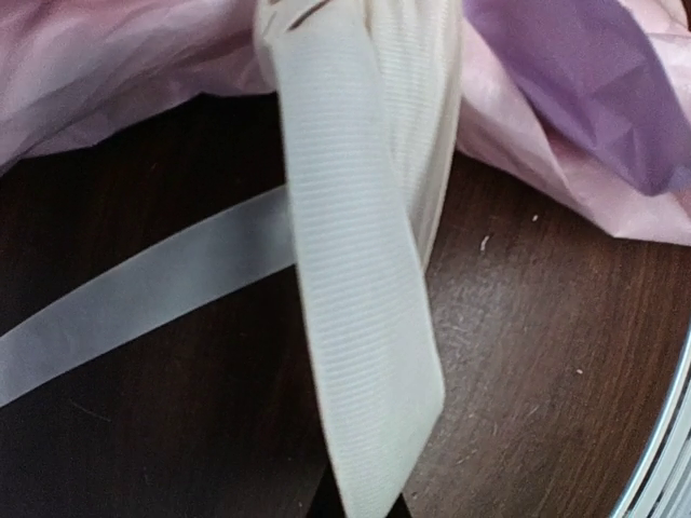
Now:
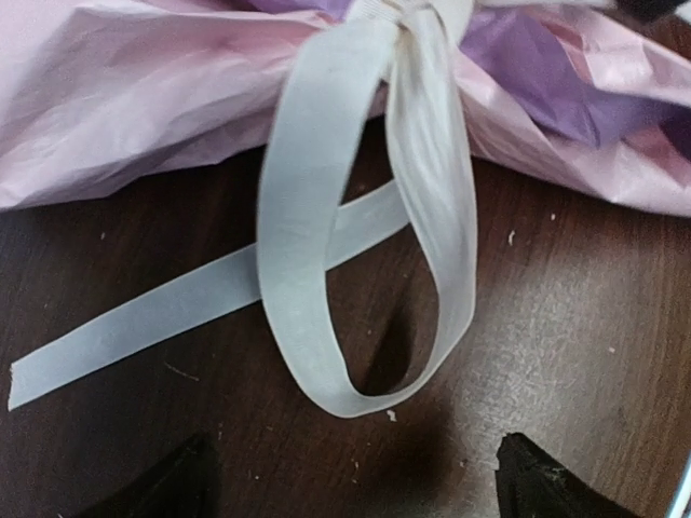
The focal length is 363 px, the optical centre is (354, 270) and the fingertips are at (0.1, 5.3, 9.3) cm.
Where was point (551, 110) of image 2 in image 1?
[588, 122]
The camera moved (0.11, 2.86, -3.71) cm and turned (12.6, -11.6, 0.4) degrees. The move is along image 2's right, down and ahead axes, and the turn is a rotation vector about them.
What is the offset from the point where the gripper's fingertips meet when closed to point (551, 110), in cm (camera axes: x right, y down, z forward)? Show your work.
In image 1: (588, 122)
Lens distortion: large, but it mostly cancels out here
With the camera's turn undone = (588, 122) rotated by (-12.6, 11.6, -0.4) degrees = (686, 191)
Disparity in x = 686 - 551 = 135 px
Pixels from centre = 686 - 354 = 332 px
Depth = (focal length * move right - pixels from centre * move ahead) / disparity = (363 * 0.11 - 332 * (-3.71)) / 135 = (39.93 - (-1231.72)) / 135 = 1271.65 / 135 = 9.4 cm
Right of the camera ≈ 6.1 cm
Down from the camera ≈ -4.9 cm
From the fingertips = (right, down, depth) - fingertips = (6.1, -4.9, 9.4) - (0.1, 5.3, 9.3) = (6.0, -10.2, 0.1) cm
Would the fingertips close on that exact spot? no
